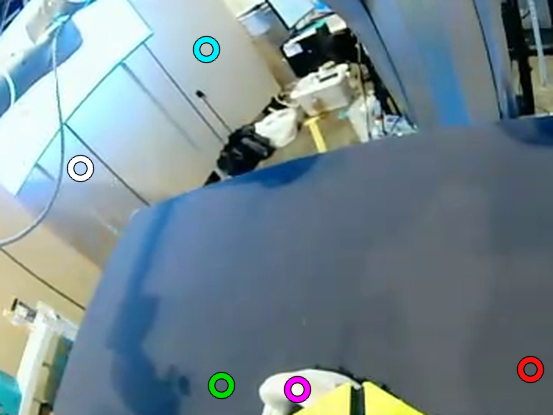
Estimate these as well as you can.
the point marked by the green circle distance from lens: 363 millimeters
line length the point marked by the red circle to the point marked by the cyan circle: 2768 millimeters
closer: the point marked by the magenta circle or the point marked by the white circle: The point marked by the magenta circle
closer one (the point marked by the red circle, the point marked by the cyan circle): The point marked by the red circle
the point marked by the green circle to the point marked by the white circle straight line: 1933 millimeters
